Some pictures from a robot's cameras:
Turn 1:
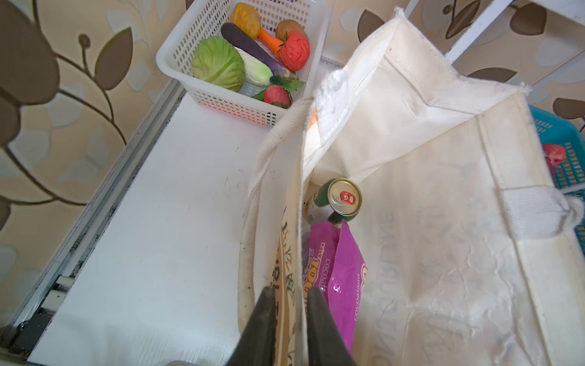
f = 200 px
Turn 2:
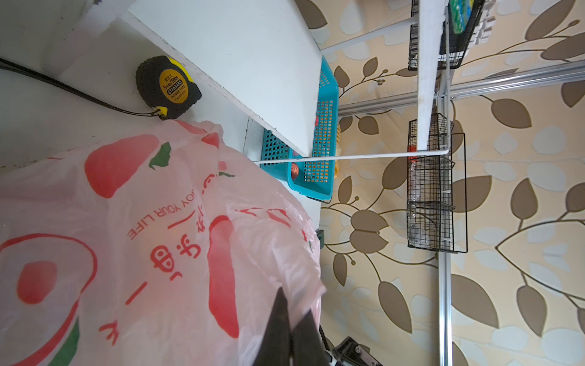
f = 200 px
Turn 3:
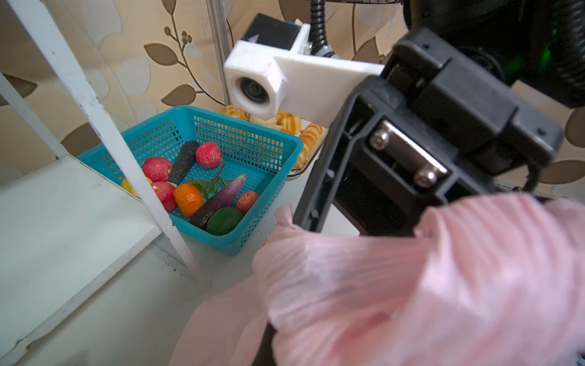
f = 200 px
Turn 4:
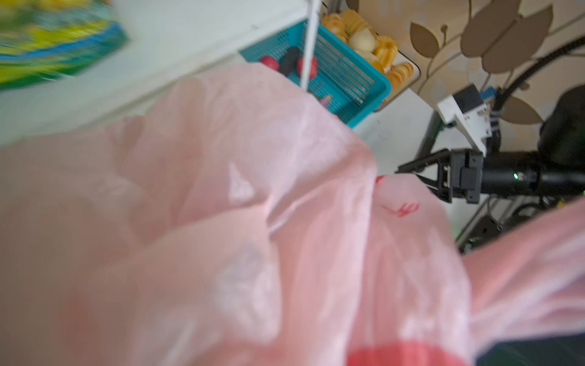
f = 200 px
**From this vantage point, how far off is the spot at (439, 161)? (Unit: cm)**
28.2 centimeters.

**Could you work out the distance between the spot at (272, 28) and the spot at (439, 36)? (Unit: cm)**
61.8 centimeters.

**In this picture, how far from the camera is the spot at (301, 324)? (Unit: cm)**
6.9 centimeters.

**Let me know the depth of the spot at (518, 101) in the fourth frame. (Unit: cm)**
50.2 centimeters.

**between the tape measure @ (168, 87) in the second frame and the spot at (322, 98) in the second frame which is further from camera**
The spot at (322, 98) in the second frame.

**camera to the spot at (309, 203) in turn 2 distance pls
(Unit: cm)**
73.5 centimeters.

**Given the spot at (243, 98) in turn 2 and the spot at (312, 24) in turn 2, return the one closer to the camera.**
The spot at (243, 98) in turn 2.

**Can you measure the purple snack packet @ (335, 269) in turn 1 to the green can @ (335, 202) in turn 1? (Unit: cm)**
9.5 centimeters.

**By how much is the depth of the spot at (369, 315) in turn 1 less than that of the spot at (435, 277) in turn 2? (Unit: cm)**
36.6 centimeters.

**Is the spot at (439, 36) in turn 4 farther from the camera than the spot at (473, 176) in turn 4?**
Yes.

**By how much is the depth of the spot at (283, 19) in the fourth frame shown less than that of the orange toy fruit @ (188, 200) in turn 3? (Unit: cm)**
18.6 centimeters.

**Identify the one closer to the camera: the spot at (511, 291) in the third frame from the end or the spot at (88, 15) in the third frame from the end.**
The spot at (88, 15) in the third frame from the end.

